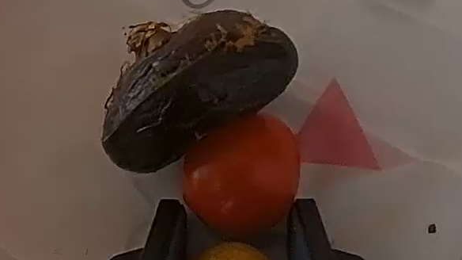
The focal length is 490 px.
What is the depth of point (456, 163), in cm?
12.9
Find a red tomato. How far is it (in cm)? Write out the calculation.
Location: (244, 169)
Edges: (183, 175), (299, 175)
Size in pixels = 299 - 183 = 116 px
True size ≈ 2.8 cm
Distance = focal length · true size / size in pixels = 490 · 2.8 / 116 = 11.8 cm
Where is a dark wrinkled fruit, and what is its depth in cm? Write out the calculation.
Location: (191, 79)
Edges: (102, 125), (267, 25)
Size in pixels = √((267 - 102)² + (125 - 25)²) = 193 px
True size ≈ 4.5 cm
Distance = focal length · true size / size in pixels = 490 · 4.5 / 193 = 11.4 cm
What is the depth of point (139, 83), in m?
0.109
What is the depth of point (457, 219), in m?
0.122
